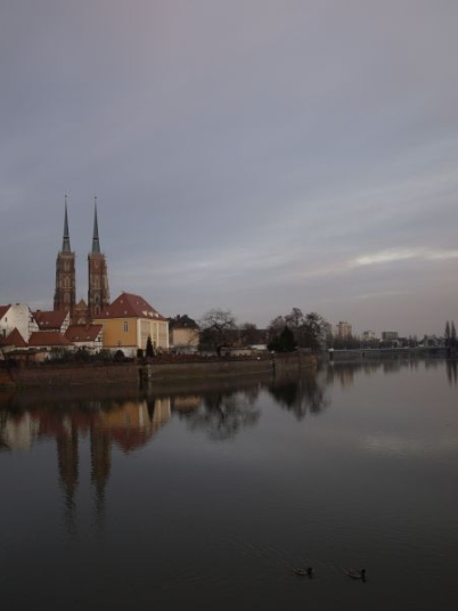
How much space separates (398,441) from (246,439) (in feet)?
19.2

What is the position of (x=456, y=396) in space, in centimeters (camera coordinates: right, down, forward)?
(1502, 601, 3780)

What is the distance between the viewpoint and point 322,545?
1077 cm

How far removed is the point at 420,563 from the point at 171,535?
483 centimetres

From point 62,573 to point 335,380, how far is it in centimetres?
4979

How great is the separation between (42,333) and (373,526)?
49.2 meters

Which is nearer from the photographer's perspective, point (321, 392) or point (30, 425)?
point (30, 425)

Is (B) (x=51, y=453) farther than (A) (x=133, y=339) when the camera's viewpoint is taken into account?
No

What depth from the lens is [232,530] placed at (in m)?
11.7

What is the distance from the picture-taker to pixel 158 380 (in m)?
48.6

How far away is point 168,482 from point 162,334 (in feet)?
187

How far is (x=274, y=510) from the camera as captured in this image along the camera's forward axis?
512 inches

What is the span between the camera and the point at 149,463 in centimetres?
1846

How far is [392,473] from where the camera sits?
16098mm

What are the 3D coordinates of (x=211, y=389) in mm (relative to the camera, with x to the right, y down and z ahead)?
(-1425, 6763, 45722)

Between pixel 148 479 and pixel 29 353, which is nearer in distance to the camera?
pixel 148 479

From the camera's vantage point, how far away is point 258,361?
210ft

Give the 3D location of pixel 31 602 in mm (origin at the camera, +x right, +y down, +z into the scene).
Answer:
(-3137, 4714, 8957)

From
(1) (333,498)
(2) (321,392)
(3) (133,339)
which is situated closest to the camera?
(1) (333,498)

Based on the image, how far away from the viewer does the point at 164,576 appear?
9.67 metres

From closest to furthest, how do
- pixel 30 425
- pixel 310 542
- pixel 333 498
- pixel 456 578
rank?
pixel 456 578
pixel 310 542
pixel 333 498
pixel 30 425

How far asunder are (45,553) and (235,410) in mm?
21522

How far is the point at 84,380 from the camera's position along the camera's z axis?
45116mm
